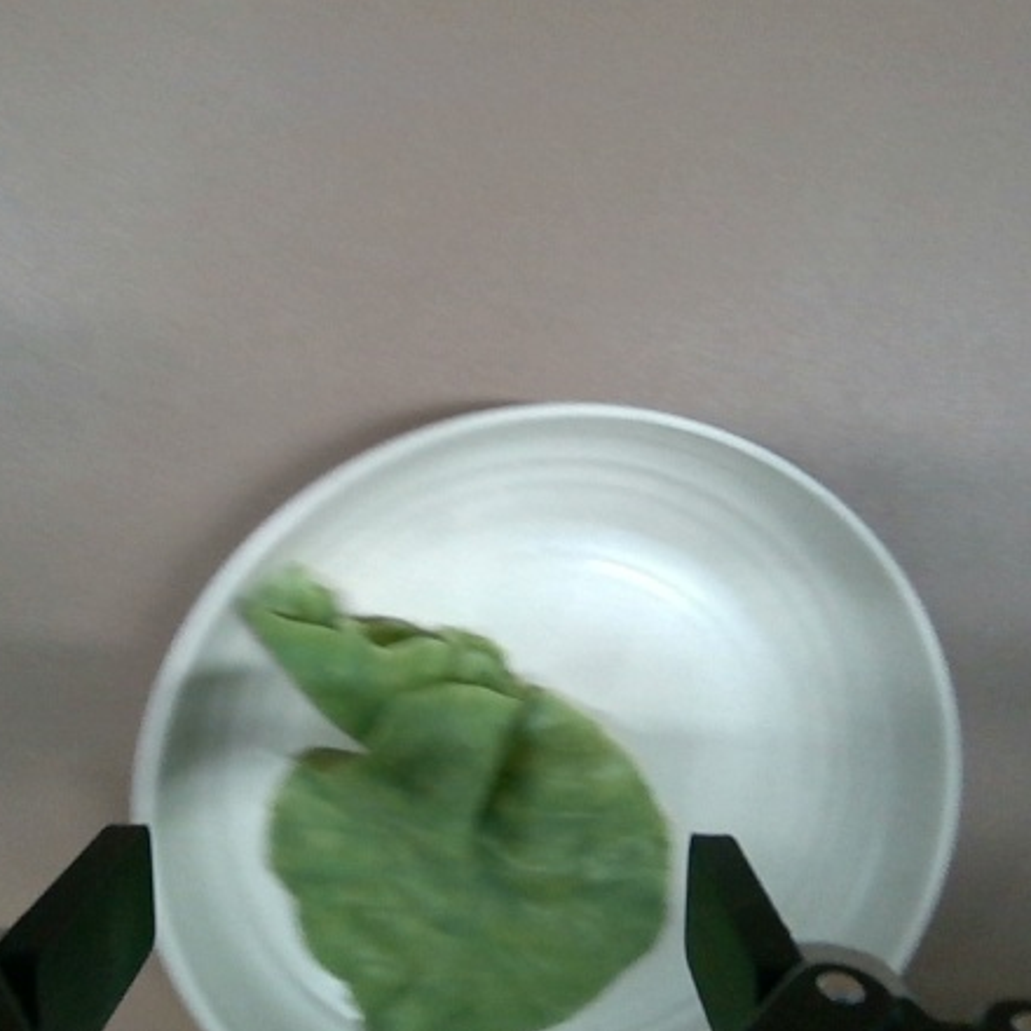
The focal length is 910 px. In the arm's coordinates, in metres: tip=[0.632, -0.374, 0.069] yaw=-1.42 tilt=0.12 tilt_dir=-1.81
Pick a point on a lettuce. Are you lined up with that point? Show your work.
Lettuce: at (472, 849)
Going straight down, the gripper lands at: (410, 763)
Gap right in the image ≈ 0.014 m
Gap up in the image ≈ -0.024 m
Image right, in the arm's axes = (cos(yaw), sin(yaw)) = (cos(-1.42), sin(-1.42)) = (0.150, -0.989)
Image up, in the arm's axes = (-sin(yaw), cos(yaw)) = (0.989, 0.150)
Move = gap right × image right + gap up × image up = 0.014 × (0.150, -0.989) + (-0.024) × (0.989, 0.150) = (-0.022, -0.017) m
New position = tip + move = (0.632, -0.374) + (-0.022, -0.017) = (0.610, -0.391) m
Length of the move = √((-0.022)² + (-0.017)²) = 0.028 m
Lined up (within 0.02 m)? 0.028 ≥ 0.02, so no
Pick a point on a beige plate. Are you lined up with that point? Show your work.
Beige plate: at (753, 617)
Going straight down, the gripper lands at: (410, 763)
Gap right in the image ≈ 0.088 m
Gap up in the image ≈ 0.030 m
Image right, in the arm's axes = (cos(yaw), sin(yaw)) = (cos(-1.42), sin(-1.42)) = (0.150, -0.989)
Image up, in the arm's axes = (-sin(yaw), cos(yaw)) = (0.989, 0.150)
Move = gap right × image right + gap up × image up = 0.088 × (0.150, -0.989) + 0.030 × (0.989, 0.150) = (0.043, -0.083) m
New position = tip + move = (0.632, -0.374) + (0.043, -0.083) = (0.675, -0.457) m
Length of the move = √(0.043² + (-0.083)²) = 0.093 m
Lined up (within 0.02 m)? 0.093 ≥ 0.02, so no
